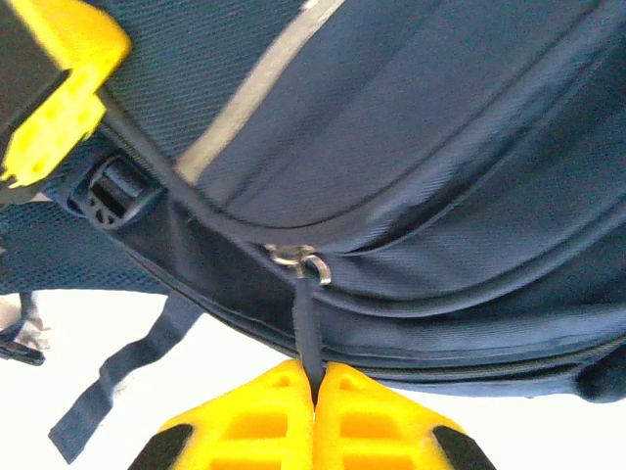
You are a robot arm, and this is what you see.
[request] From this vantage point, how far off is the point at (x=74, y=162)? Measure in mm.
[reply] 170 mm
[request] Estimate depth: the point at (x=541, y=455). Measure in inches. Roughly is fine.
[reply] 7 in
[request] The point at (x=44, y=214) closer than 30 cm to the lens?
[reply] Yes
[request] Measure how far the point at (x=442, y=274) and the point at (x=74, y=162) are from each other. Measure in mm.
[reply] 162 mm
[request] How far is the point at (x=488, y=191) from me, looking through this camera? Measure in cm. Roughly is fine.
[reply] 12 cm
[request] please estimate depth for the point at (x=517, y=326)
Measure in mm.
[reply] 136 mm
